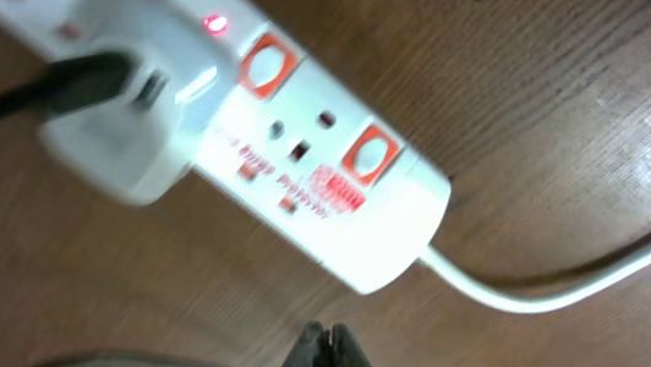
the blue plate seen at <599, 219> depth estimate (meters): no blue plate in view
